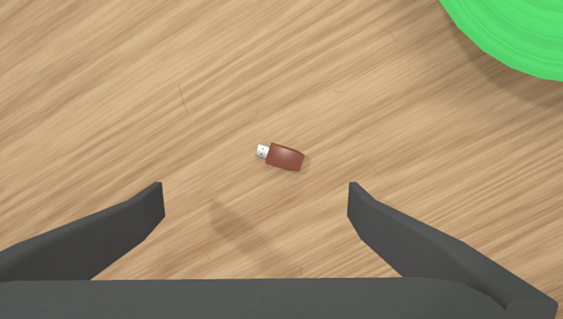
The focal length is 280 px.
Depth of the plug from the viewer?
=> Approximately 6.6 inches.
Depth of point [29, 12] from the viewer?
=> Approximately 5.9 inches.
Depth of point [211, 130] from the viewer?
=> Approximately 6.6 inches.
Depth of point [561, 204] from the viewer?
=> Approximately 7.2 inches.
With respect to the gripper, is the plug located on the left or on the right?
=> My answer: right.
vertical offset of point [29, 12] from the tool axis in the gripper's frame?
=> Target offset 4.0 inches up.
